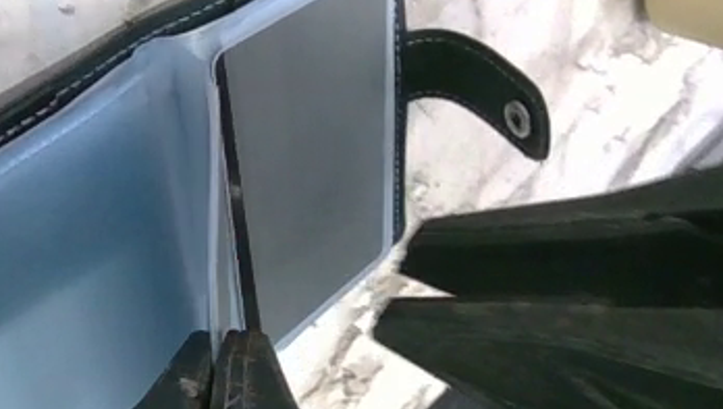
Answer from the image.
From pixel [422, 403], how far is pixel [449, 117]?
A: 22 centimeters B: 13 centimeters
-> B
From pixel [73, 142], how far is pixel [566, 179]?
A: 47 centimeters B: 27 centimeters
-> B
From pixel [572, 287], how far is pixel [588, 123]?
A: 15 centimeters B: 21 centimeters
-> B
